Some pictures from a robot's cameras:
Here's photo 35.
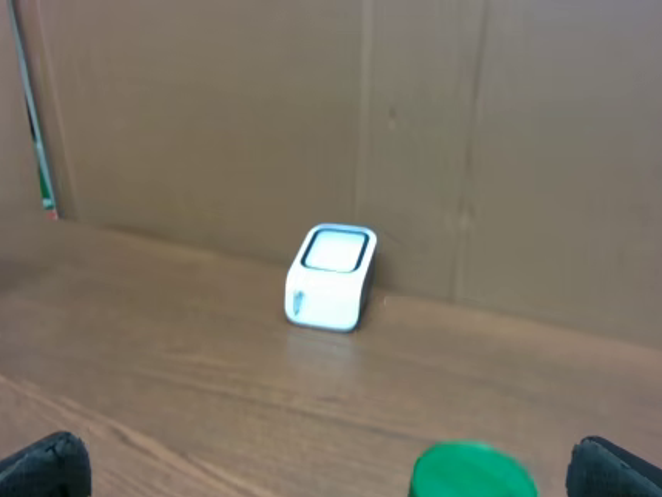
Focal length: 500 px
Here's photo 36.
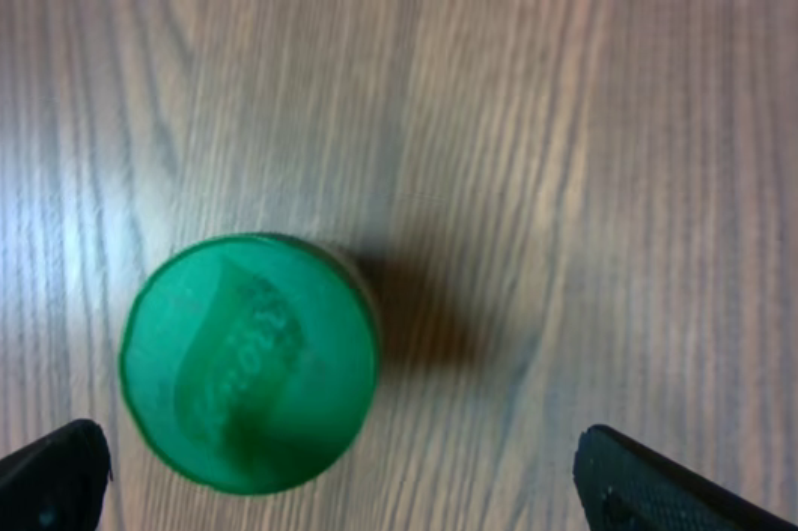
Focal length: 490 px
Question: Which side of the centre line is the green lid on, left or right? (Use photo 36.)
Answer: left

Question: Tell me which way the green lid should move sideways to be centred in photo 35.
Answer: left

